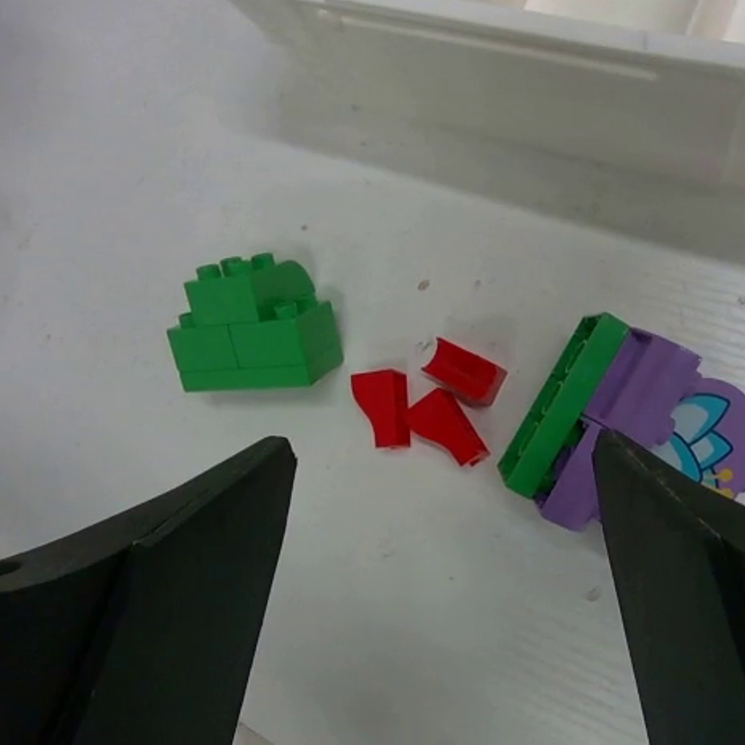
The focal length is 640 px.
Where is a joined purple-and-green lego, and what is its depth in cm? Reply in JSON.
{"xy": [651, 396], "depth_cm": 18.5}
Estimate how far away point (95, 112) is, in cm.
35.6
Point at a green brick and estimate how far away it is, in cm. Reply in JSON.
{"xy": [583, 361], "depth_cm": 19.8}
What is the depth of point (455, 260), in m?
0.274
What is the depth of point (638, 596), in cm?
11.4
